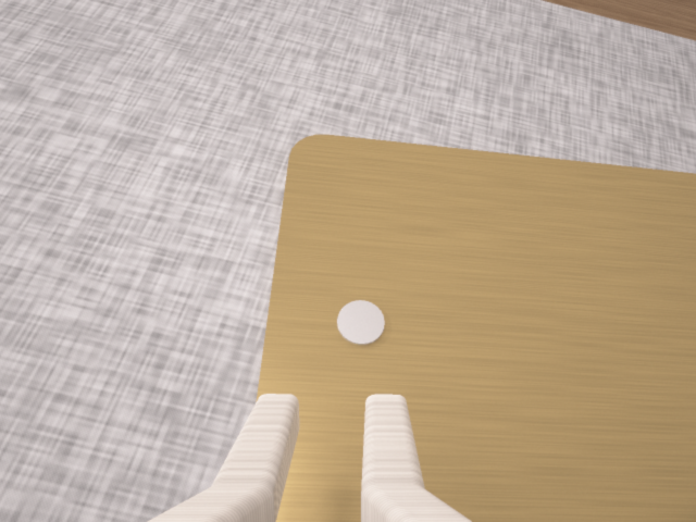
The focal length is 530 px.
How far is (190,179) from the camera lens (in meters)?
0.24

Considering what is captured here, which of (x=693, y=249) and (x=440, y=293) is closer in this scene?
(x=440, y=293)

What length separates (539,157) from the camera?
25.8 cm

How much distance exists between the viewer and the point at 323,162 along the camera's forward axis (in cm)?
24.5

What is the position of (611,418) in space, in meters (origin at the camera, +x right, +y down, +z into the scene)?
(0.101, 0.061, 0.195)

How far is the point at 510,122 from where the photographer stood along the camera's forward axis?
27.1cm

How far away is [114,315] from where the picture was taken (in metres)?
0.20

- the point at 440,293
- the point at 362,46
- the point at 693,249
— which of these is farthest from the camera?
the point at 362,46

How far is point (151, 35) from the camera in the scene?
28.0 cm

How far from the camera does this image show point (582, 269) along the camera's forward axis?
8.95 inches

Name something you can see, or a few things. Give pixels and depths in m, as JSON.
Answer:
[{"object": "coin", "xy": [360, 322], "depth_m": 0.205}]

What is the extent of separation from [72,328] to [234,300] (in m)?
0.06

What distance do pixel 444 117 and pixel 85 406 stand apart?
203mm

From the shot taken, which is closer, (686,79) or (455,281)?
(455,281)

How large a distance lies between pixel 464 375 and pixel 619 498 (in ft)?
0.22

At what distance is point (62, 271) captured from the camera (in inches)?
8.30

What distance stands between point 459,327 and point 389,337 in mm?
29

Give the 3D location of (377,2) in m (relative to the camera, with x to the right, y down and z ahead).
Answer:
(0.018, -0.153, 0.311)
